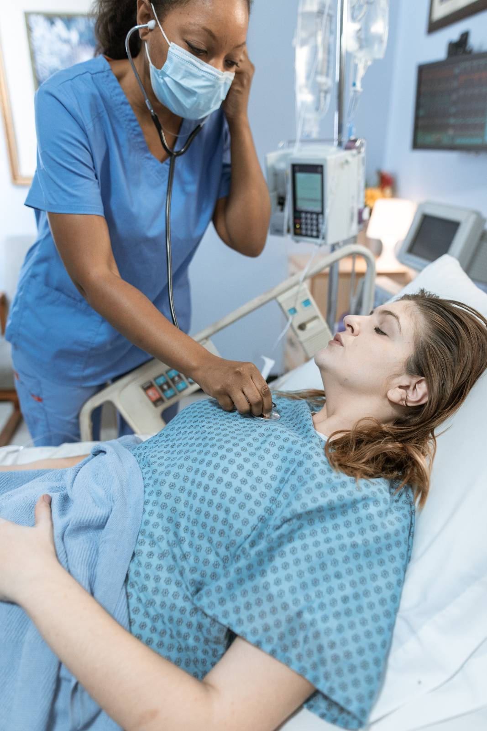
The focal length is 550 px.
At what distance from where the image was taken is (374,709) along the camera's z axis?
821 millimetres

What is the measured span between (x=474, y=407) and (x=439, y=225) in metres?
1.34

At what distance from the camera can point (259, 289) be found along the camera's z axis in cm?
289

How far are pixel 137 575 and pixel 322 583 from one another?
0.29 meters

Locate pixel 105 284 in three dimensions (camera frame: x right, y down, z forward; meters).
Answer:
(-0.28, -0.17, 1.14)

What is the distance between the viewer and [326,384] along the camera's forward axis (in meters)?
1.14

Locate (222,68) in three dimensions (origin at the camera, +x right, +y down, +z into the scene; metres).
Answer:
(-0.05, -0.62, 1.17)

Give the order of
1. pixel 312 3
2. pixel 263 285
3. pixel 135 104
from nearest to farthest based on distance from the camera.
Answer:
pixel 135 104
pixel 312 3
pixel 263 285

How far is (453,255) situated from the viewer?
6.57 ft

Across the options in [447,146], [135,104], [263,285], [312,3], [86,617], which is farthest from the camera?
[263,285]

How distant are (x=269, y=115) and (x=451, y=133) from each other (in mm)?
849

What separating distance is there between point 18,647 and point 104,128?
41.5 inches

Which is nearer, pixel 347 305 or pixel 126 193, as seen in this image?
pixel 126 193

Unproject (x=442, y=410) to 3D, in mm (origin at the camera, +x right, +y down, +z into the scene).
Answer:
(395, 88, 1101)

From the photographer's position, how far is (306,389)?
4.70 ft

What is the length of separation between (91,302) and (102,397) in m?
0.38

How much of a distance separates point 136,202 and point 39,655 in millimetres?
978

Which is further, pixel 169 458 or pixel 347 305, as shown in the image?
pixel 347 305

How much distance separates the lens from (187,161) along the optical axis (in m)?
1.42

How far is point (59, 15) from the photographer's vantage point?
8.79 feet

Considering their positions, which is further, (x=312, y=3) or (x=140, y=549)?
(x=312, y=3)

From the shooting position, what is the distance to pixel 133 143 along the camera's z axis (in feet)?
4.33

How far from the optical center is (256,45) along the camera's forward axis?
2.50 metres
